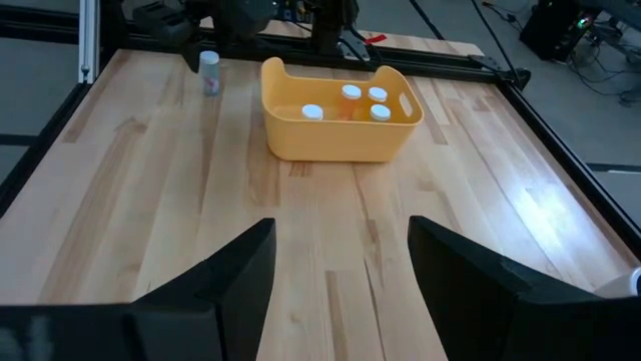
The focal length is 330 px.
nearer the camera, the spot at (375,281) or the spot at (597,123): the spot at (375,281)
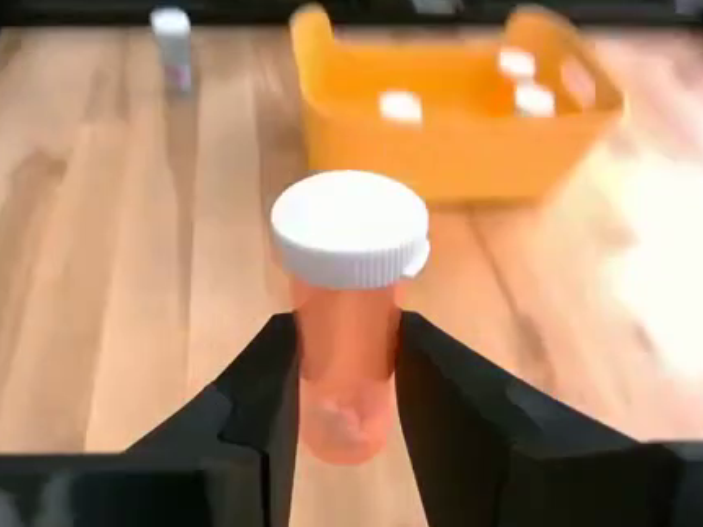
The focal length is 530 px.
nearer the camera, the spot at (618,115) or the spot at (282,452): the spot at (282,452)
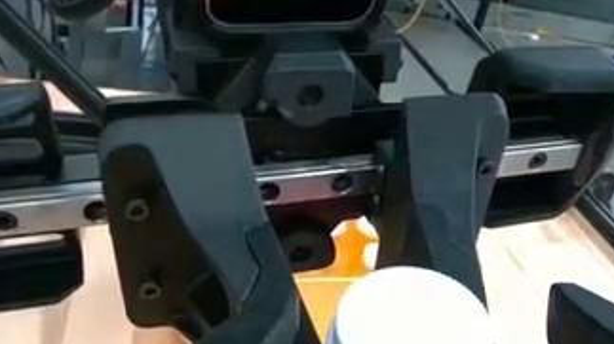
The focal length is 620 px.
nearer the camera, the spot at (232,293) or the spot at (584,158): the spot at (232,293)
